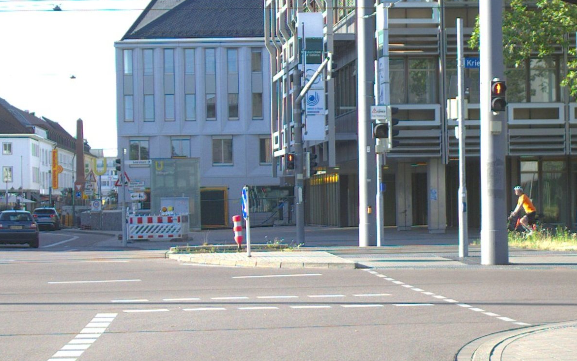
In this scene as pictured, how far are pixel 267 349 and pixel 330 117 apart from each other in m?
51.7

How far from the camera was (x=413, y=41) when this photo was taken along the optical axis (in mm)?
66706

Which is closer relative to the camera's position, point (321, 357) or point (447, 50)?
point (321, 357)

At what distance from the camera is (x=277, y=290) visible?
2402 centimetres

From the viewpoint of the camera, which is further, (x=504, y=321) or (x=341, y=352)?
(x=504, y=321)

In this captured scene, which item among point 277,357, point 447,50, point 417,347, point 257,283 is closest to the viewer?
point 277,357

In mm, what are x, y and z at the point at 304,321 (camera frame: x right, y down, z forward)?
(187, 1608, 18987)

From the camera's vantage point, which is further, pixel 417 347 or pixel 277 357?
pixel 417 347

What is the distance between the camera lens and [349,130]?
67.0 meters

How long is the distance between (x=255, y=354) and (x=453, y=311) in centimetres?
600

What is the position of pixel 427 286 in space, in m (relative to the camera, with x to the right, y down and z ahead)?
(2.06, 1.56, 24.68)

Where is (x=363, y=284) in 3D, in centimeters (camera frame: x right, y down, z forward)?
(114, 157, 2524)

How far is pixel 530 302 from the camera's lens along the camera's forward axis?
21903mm

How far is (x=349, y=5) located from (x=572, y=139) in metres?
10.5

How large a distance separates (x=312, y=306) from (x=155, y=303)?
2272mm

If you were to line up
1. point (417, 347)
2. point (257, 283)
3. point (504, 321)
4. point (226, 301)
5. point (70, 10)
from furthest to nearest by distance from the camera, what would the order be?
point (70, 10) > point (257, 283) > point (226, 301) > point (504, 321) > point (417, 347)

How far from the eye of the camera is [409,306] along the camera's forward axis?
21166mm

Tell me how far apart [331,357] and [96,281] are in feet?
38.6

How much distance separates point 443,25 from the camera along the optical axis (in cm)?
6668

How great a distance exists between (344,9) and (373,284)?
42.9 m

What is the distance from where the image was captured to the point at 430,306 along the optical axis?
21.1 m

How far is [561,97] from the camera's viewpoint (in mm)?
67645

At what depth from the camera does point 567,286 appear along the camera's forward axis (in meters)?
24.5
